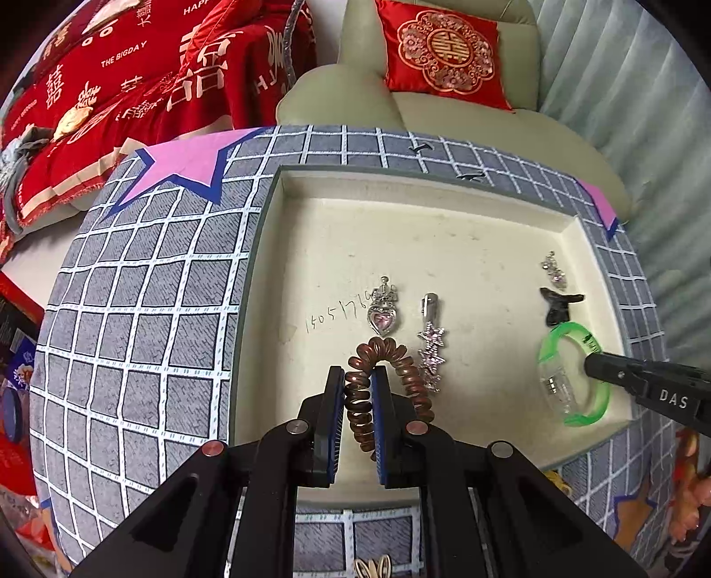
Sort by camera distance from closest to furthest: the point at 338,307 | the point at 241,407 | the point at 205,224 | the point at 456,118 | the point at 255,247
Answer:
the point at 241,407 < the point at 255,247 < the point at 338,307 < the point at 205,224 < the point at 456,118

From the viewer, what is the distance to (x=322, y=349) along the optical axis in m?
0.157

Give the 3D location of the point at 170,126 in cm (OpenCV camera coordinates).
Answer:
(-49.1, -46.2, 47.4)

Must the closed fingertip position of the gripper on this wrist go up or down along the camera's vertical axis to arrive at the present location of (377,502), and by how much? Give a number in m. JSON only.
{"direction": "down", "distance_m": 0.055}

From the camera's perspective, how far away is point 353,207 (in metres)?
0.206

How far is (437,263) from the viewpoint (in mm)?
191

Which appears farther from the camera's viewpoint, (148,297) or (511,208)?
(511,208)

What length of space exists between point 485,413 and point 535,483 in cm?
11.2

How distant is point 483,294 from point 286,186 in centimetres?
16.7

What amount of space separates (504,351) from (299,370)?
13.5 cm

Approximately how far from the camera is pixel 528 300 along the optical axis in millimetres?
188

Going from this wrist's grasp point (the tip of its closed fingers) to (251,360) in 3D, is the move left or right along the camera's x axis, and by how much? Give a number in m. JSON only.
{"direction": "left", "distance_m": 0.058}

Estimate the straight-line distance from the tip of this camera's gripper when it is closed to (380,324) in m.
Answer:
0.042

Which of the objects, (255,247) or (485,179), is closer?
(255,247)

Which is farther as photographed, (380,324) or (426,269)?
(426,269)

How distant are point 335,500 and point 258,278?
12.7cm

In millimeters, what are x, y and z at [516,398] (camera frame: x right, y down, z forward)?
(106, 63, 154)

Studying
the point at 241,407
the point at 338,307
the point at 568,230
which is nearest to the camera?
the point at 241,407

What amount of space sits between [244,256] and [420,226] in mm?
135

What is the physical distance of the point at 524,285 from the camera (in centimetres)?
19.4

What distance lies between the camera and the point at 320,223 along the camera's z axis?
0.644ft

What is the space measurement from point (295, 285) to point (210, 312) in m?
0.060

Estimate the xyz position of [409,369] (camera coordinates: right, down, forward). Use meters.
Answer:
(0.023, 0.030, 0.122)

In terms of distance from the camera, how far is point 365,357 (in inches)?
4.53

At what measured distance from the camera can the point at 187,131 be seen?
1.627ft

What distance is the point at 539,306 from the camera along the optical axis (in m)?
0.187

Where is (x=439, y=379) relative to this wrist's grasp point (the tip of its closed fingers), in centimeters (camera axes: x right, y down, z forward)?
(4.8, 1.1, 2.5)
